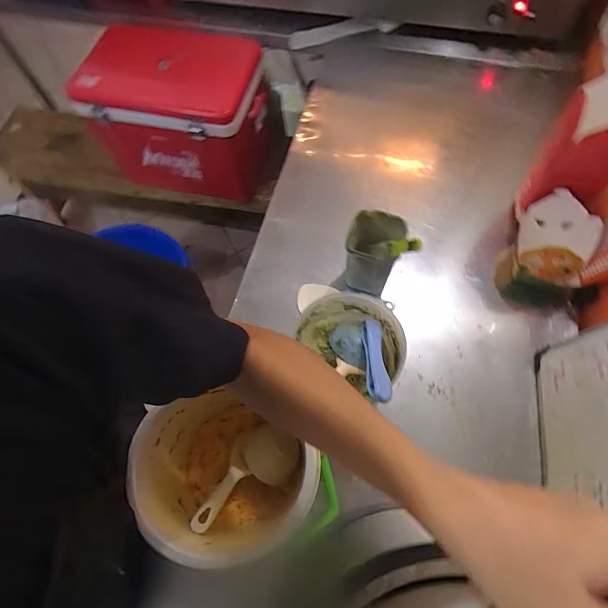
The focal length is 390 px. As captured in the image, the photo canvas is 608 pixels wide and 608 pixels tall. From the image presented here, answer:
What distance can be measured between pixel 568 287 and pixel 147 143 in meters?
1.137

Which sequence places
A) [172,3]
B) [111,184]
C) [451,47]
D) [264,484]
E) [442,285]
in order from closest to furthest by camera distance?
1. [264,484]
2. [442,285]
3. [451,47]
4. [172,3]
5. [111,184]

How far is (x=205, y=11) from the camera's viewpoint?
1087mm

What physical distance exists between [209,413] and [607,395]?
22.59 inches

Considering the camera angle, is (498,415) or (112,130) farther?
(112,130)

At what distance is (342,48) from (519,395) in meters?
1.020

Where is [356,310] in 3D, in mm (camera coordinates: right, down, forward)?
(87, 10, 639)

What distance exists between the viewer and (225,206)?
4.792ft

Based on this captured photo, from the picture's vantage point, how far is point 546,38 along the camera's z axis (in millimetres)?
959

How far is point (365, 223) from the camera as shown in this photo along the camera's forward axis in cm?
68.5

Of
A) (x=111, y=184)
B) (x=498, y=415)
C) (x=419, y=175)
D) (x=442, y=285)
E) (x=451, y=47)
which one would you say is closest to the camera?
(x=498, y=415)

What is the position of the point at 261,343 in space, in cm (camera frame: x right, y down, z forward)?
(-3.8, 3.5, 34.8)

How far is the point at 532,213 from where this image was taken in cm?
74.6

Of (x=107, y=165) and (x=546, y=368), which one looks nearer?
(x=546, y=368)

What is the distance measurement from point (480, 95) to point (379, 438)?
1062 millimetres

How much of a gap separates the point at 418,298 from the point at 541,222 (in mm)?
276

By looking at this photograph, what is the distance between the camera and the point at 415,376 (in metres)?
0.717

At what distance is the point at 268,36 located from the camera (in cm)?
113.3

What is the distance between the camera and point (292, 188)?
94.7 centimetres

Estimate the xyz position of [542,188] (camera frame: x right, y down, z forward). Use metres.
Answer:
(0.434, -0.211, 0.705)

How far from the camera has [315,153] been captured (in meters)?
1.030

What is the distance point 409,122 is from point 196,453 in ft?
2.821
